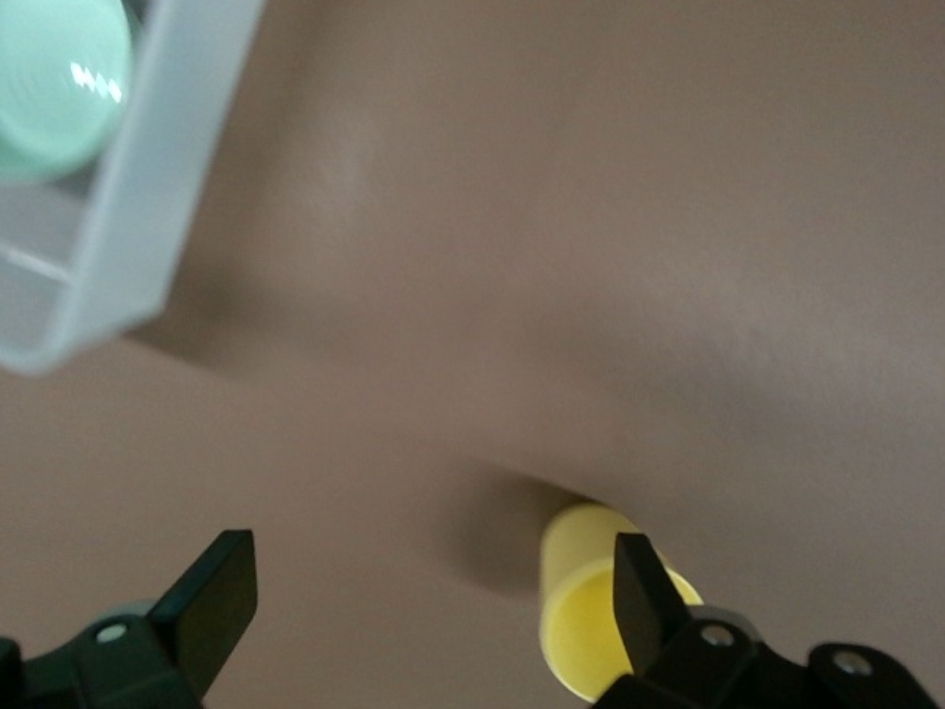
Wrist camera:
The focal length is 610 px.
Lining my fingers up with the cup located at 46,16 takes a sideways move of 21 centimeters to the left.
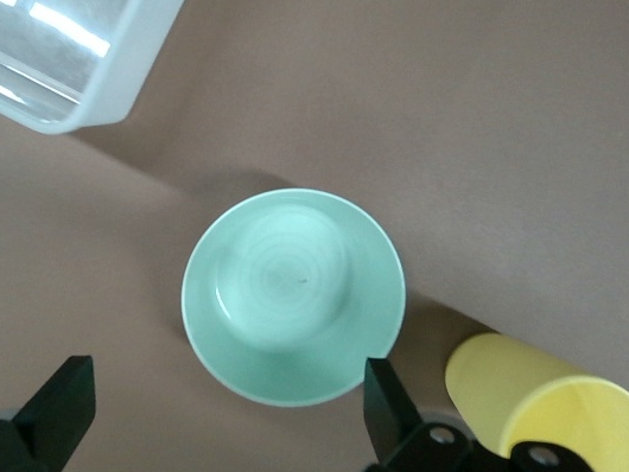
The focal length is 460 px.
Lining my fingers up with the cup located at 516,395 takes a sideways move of 14 centimeters to the right.
